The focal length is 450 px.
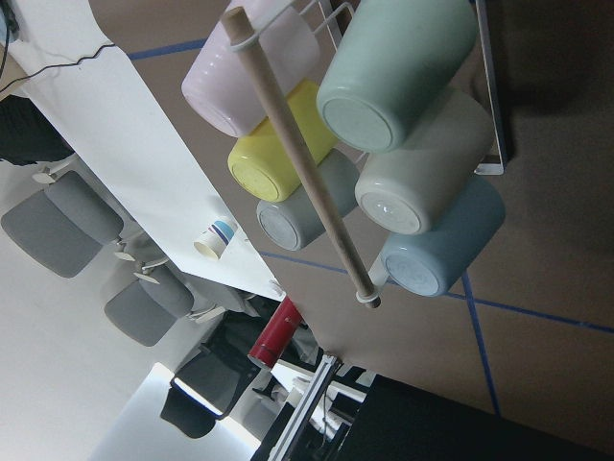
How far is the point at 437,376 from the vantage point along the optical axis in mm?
866

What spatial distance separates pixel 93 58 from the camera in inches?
32.97

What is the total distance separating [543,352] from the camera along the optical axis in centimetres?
62.0

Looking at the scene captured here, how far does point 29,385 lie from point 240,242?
1.944 meters

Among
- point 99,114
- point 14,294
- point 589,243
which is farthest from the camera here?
point 14,294

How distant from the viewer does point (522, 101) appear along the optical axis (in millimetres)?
363

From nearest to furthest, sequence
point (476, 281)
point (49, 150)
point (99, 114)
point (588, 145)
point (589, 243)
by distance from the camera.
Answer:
point (588, 145)
point (589, 243)
point (476, 281)
point (99, 114)
point (49, 150)

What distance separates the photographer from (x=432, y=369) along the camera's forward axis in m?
0.851

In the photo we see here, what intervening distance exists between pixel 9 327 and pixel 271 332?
1916 mm

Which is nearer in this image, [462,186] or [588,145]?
[462,186]

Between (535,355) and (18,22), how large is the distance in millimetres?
1104

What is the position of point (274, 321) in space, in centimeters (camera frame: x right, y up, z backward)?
(-7.5, -20.2, -102.4)

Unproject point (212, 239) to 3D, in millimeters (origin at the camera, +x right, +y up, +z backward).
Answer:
(-214, -15, -1004)

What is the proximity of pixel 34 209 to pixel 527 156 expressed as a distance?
2270 millimetres

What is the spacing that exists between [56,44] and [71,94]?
13.7 cm

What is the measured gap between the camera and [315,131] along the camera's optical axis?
353mm

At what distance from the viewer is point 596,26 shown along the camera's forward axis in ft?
0.974

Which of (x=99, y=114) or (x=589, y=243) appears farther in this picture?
(x=99, y=114)

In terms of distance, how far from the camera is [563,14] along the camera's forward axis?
0.991 feet

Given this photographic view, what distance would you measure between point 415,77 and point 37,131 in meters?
1.294

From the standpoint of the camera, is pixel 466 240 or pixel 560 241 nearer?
pixel 466 240

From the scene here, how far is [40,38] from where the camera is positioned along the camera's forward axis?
0.882m

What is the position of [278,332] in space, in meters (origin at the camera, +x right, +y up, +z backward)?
(-0.065, -0.226, -1.010)
